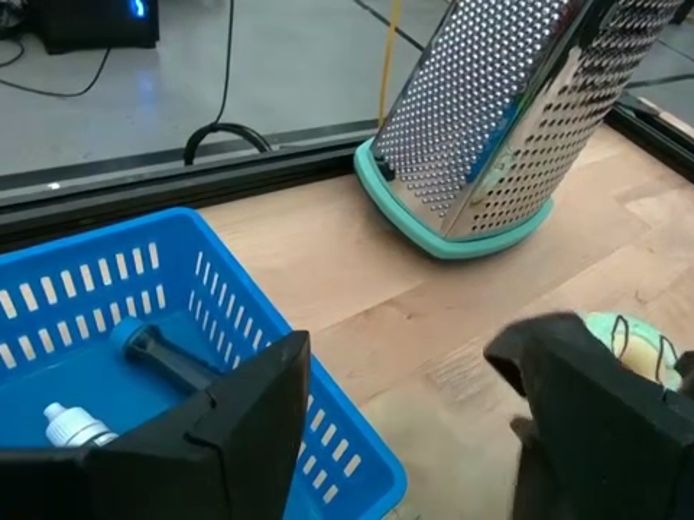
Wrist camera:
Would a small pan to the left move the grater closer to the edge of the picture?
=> yes
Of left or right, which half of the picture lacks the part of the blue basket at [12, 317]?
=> right
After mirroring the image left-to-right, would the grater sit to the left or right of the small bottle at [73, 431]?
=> left
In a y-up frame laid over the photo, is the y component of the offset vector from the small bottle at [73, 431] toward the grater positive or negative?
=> positive
